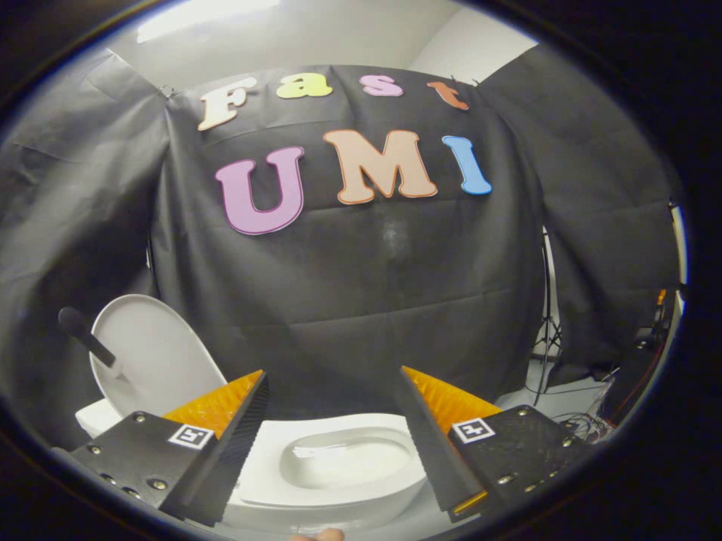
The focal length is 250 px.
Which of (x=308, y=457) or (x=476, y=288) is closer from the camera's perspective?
(x=308, y=457)

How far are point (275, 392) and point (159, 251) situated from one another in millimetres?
674

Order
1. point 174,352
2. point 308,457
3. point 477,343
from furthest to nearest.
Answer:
point 477,343
point 308,457
point 174,352

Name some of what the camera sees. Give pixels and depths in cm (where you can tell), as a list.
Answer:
- glossy white toilet (326,481)
- black cloth wall (372,300): 74.8 cm

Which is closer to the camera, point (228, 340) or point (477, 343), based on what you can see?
point (228, 340)

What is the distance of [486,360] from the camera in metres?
0.791

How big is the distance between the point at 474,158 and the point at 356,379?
1049mm

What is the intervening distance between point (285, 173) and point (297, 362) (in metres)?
0.700

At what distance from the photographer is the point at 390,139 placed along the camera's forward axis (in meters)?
0.769

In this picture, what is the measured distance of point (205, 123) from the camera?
2.199 feet

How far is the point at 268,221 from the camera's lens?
719mm

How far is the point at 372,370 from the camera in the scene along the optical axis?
28.69 inches

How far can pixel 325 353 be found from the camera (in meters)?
0.715

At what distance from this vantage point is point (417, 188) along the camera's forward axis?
779mm

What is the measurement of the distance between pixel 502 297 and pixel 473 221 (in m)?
0.338

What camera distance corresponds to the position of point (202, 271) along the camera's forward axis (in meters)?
0.677

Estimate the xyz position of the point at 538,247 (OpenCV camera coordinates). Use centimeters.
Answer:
(78.1, -12.2, 86.5)

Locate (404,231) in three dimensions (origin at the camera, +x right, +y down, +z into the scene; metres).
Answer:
(0.142, -0.144, 0.771)
